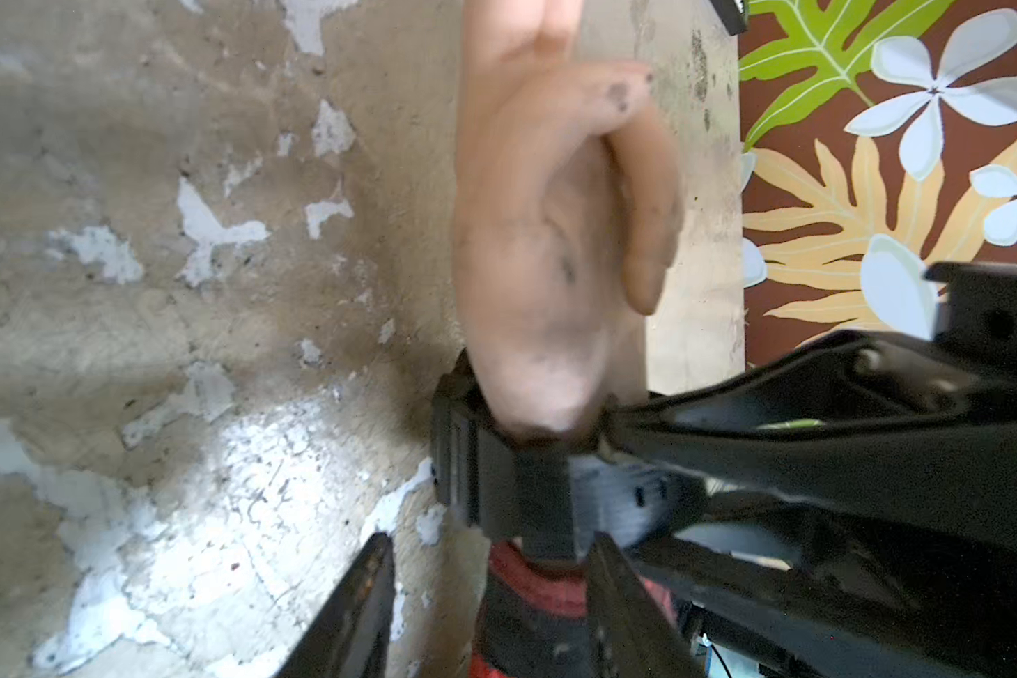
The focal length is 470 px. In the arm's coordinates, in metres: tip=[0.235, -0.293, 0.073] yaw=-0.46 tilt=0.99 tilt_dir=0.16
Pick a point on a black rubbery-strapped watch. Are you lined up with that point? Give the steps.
Black rubbery-strapped watch: at (549, 495)
Spot straight below the gripper: (321, 488)
Gap right in the image ≈ 0.016 m
Gap up in the image ≈ 0.009 m
Image right, in the arm's axes = (cos(yaw), sin(yaw)) = (cos(-0.46), sin(-0.46)) = (0.896, -0.444)
Image up, in the arm's axes = (-sin(yaw), cos(yaw)) = (0.444, 0.896)
Move = gap right × image right + gap up × image up = 0.016 × (0.896, -0.444) + 0.009 × (0.444, 0.896) = (0.018, 0.001) m
Target = tip + move = (0.235, -0.293) + (0.018, 0.001) = (0.253, -0.292) m
Length of the move = √(0.018² + 0.001²) = 0.018 m
Lined up (within 0.02 m)? 0.018 < 0.02, so yes
